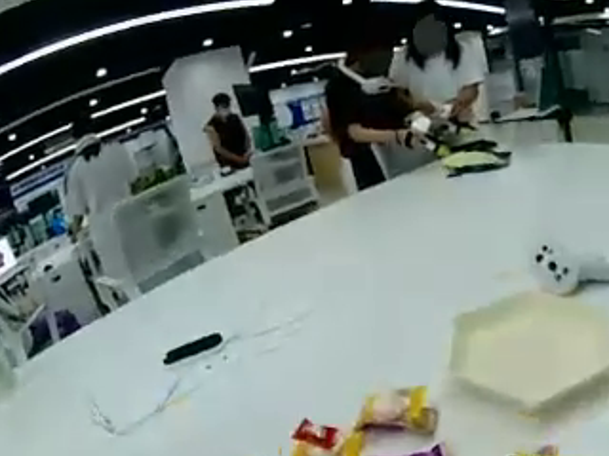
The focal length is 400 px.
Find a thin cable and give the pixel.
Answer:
[160,411]

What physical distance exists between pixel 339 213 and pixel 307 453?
97.1 cm

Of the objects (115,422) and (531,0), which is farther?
(531,0)

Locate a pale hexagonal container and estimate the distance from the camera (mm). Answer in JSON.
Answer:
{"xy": [535, 350], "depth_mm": 407}

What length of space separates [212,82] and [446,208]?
5383mm

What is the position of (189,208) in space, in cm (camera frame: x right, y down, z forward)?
(-55.7, -10.3, 189.1)

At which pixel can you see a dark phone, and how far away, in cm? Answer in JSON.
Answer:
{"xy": [193, 348], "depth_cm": 66.8}

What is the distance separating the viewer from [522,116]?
1.722m

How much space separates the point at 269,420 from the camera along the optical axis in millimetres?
455

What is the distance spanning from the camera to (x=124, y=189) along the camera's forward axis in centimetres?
238.5

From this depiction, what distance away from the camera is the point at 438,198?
114.6 centimetres

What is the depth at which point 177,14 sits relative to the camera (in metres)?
3.672

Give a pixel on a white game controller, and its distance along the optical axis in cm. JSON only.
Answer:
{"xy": [571, 265], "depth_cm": 49.7}

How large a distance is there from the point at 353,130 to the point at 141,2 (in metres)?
3.076

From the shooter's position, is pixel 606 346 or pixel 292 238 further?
pixel 292 238

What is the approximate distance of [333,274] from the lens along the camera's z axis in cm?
83.1

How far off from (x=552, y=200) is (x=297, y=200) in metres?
2.501

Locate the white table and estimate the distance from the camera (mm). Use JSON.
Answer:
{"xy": [335, 284], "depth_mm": 780}

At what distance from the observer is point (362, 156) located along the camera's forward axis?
1.747 m

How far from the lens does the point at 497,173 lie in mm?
1258

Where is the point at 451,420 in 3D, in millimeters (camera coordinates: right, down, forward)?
(147, 199, 361)
